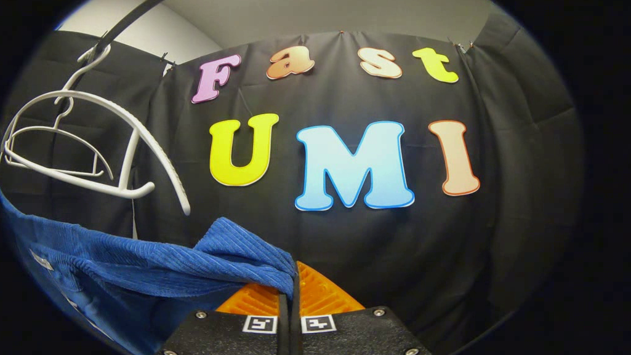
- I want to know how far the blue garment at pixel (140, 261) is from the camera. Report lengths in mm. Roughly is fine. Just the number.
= 87
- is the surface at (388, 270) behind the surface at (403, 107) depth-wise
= no
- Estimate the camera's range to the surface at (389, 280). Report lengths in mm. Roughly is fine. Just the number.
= 501
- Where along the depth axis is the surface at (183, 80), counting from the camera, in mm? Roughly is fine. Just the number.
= 841
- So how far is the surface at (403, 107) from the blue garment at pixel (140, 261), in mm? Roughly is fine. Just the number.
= 774
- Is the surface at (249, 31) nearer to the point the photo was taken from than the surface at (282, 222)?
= no
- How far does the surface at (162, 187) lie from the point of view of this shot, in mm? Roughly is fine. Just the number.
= 701
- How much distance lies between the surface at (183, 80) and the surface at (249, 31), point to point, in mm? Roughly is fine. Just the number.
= 1692
